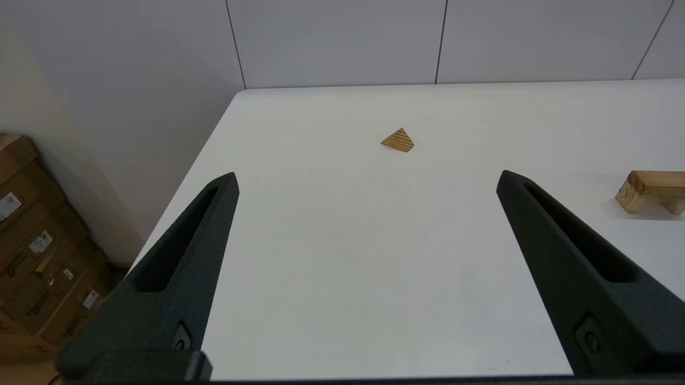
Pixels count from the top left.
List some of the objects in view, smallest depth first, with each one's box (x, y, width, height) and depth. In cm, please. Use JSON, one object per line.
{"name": "wooden bridge block", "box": [615, 171, 70, 43], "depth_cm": 39.3}
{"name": "wooden triangle block", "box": [381, 128, 33, 24], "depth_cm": 55.0}
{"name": "brown cardboard box", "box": [0, 135, 37, 49], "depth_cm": 85.6}
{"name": "brown cardboard box", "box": [0, 161, 54, 71], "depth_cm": 88.1}
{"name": "brown cardboard box", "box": [0, 202, 78, 96], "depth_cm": 95.7}
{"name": "brown cardboard box", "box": [38, 266, 73, 80], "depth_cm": 113.3}

